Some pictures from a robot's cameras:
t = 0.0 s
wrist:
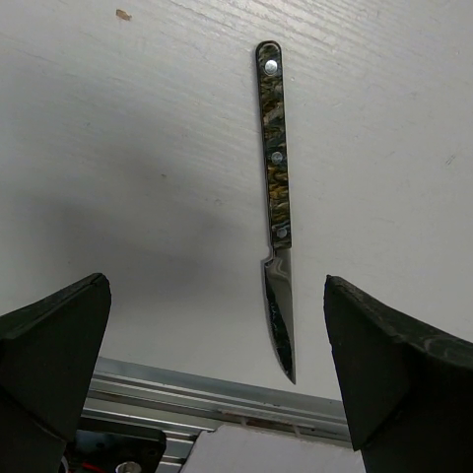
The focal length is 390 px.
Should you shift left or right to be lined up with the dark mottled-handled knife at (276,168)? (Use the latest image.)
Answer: right
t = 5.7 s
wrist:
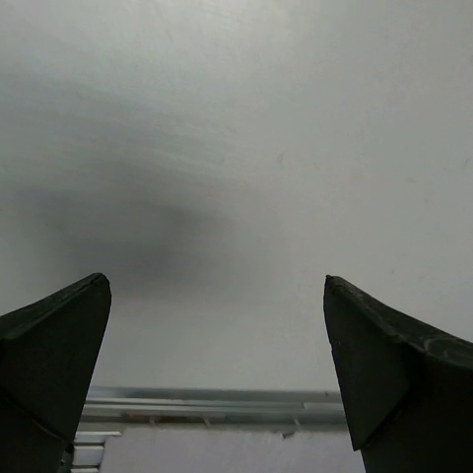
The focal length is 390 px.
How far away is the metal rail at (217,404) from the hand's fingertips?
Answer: 23.7 cm
